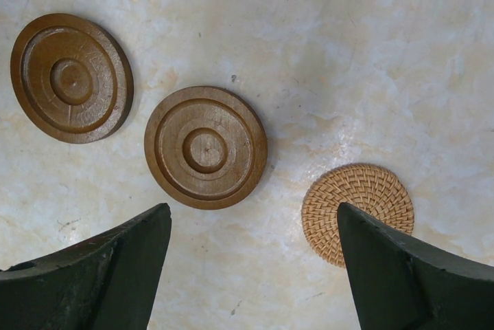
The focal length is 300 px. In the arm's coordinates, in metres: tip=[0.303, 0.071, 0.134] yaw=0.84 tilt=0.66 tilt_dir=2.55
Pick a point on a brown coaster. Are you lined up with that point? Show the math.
Brown coaster: pixel (70, 67)
Spot straight below the gripper: (270, 161)
Error right in the image ≈ -0.177 m
Error up in the image ≈ 0.082 m
Image right, in the arm's axes = (cos(yaw), sin(yaw)) = (cos(0.84), sin(0.84)) = (0.667, 0.745)
Image up, in the arm's axes = (-sin(yaw), cos(yaw)) = (-0.745, 0.667)
Move = error right * image right + error up * image up = -0.177 * (0.667, 0.745) + 0.082 * (-0.745, 0.667) = (-0.179, -0.077) m
New position = tip + move = (0.303, 0.071) + (-0.179, -0.077) = (0.124, -0.006) m
Length of the move = sqrt((-0.179)^2 + (-0.077)^2) = 0.195 m
Lined up (within 0.02 m)? 0.195 >= 0.02, so no
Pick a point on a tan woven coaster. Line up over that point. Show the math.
Tan woven coaster: pixel (363, 185)
Spot straight below the gripper: (270, 161)
Error right in the image ≈ 0.082 m
Error up in the image ≈ -0.018 m
Image right, in the arm's axes = (cos(yaw), sin(yaw)) = (cos(0.84), sin(0.84)) = (0.667, 0.745)
Image up, in the arm's axes = (-sin(yaw), cos(yaw)) = (-0.745, 0.667)
Move = error right * image right + error up * image up = 0.082 * (0.667, 0.745) + (-0.018) * (-0.745, 0.667) = (0.068, 0.049) m
New position = tip + move = (0.303, 0.071) + (0.068, 0.049) = (0.371, 0.120) m
Length of the move = sqrt(0.068^2 + 0.049^2) = 0.084 m
Already lined up (within 0.02 m)? 0.084 >= 0.02, so no
